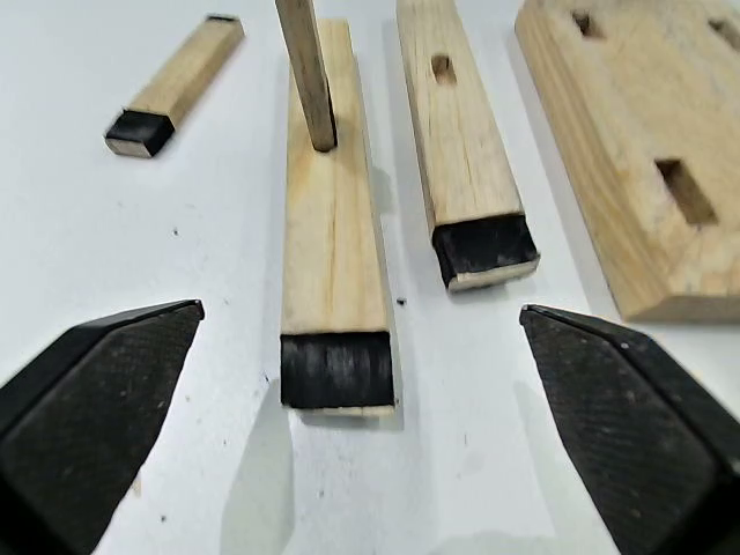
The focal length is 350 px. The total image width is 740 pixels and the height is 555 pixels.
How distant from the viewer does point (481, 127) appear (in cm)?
16.0

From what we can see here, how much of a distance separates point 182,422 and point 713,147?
240 mm

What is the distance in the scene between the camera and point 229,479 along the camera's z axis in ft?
0.372

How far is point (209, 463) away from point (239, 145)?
15.3cm

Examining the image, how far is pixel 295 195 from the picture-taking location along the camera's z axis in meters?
0.143

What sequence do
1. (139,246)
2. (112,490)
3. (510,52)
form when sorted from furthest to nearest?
(510,52) → (139,246) → (112,490)

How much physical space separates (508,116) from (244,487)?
218mm

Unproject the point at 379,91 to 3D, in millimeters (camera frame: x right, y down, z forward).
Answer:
(5, -120, 206)

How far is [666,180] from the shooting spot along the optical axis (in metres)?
0.150

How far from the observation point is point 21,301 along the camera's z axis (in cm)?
14.1

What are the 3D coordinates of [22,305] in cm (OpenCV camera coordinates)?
(-14.0, 0.4, 14.0)

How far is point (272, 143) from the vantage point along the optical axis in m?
0.186

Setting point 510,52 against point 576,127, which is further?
point 510,52

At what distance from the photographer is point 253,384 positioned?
0.127 metres

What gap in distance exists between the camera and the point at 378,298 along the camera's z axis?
12.1 centimetres

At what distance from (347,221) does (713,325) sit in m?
0.152

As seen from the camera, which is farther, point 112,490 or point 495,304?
point 495,304

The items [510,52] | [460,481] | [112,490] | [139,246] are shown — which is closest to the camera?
[112,490]

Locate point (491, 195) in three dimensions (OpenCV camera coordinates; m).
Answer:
(0.049, -0.040, 0.141)

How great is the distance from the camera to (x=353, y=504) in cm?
11.1

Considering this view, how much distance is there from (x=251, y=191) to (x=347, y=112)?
5.9cm

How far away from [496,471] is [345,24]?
0.776 feet
